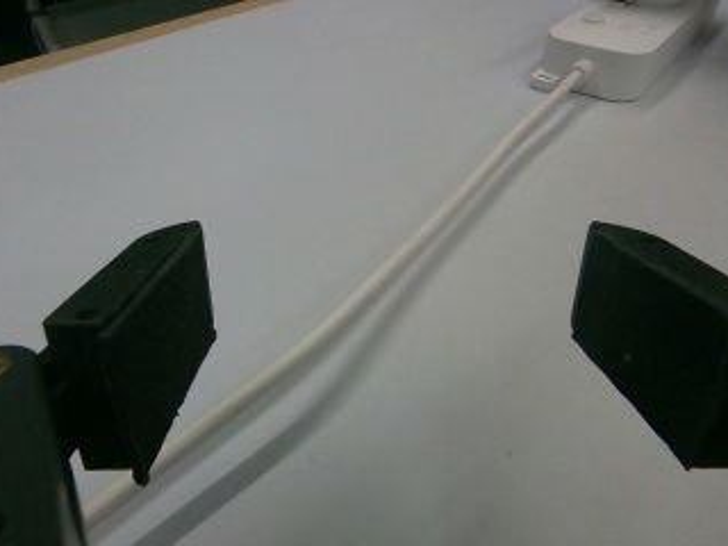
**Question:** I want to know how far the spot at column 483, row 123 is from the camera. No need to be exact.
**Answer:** 31 centimetres

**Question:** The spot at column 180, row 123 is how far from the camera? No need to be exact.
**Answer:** 33 centimetres

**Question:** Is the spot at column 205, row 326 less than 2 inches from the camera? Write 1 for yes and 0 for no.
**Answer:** 0

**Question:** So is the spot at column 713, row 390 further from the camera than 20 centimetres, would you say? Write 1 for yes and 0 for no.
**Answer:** 0

